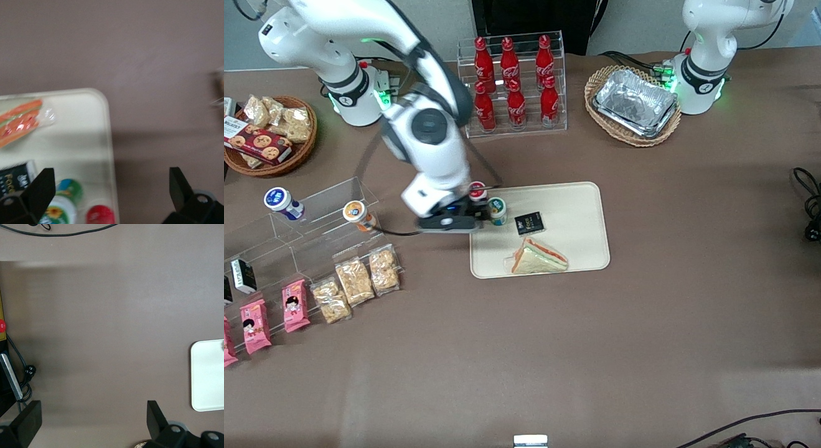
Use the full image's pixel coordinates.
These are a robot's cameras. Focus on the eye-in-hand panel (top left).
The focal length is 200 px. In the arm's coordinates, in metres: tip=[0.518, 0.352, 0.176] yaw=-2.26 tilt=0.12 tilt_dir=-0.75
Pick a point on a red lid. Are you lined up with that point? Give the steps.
Red lid: pixel (100, 215)
Going straight down, the gripper lands at: (120, 131)
Offset right in the image ~ -0.036 m
Offset up in the image ~ -0.134 m
Image right, in the arm's axes = (cos(yaw), sin(yaw)) = (cos(-2.26), sin(-2.26)) = (-0.636, -0.772)
Image up, in the arm's axes = (-sin(yaw), cos(yaw)) = (0.772, -0.636)
Move = offset right * image right + offset up * image up = -0.036 * (-0.636, -0.772) + (-0.134) * (0.772, -0.636) = (-0.081, 0.113) m
Target = tip + move = (0.518, 0.352) + (-0.081, 0.113) = (0.437, 0.465) m
Length of the move = sqrt((-0.081)**2 + 0.113**2) = 0.139 m
Lined up (within 0.02 m)? 0.139 >= 0.02, so no
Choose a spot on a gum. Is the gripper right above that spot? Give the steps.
Gum: pixel (60, 206)
Going straight down, the gripper lands at: (120, 131)
Offset right in the image ~ -0.081 m
Offset up in the image ~ -0.089 m
Image right, in the arm's axes = (cos(yaw), sin(yaw)) = (cos(-2.26), sin(-2.26)) = (-0.636, -0.772)
Image up, in the arm's axes = (-sin(yaw), cos(yaw)) = (0.772, -0.636)
Move = offset right * image right + offset up * image up = -0.081 * (-0.636, -0.772) + (-0.089) * (0.772, -0.636) = (-0.017, 0.119) m
Target = tip + move = (0.518, 0.352) + (-0.017, 0.119) = (0.501, 0.471) m
Length of the move = sqrt((-0.017)**2 + 0.119**2) = 0.120 m
Lined up (within 0.02 m)? 0.120 >= 0.02, so no
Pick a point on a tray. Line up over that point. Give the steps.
Tray: pixel (78, 132)
Going straight down, the gripper lands at: (120, 131)
Offset right in the image ~ -0.074 m
Offset up in the image ~ 0.000 m
Image right, in the arm's axes = (cos(yaw), sin(yaw)) = (cos(-2.26), sin(-2.26)) = (-0.636, -0.772)
Image up, in the arm's axes = (-sin(yaw), cos(yaw)) = (0.772, -0.636)
Move = offset right * image right + offset up * image up = -0.074 * (-0.636, -0.772) + 0.000 * (0.772, -0.636) = (0.047, 0.057) m
Target = tip + move = (0.518, 0.352) + (0.047, 0.057) = (0.565, 0.409) m
Length of the move = sqrt(0.047**2 + 0.057**2) = 0.074 m
Lined up before the move (within 0.02 m)? 0.074 >= 0.02, so no
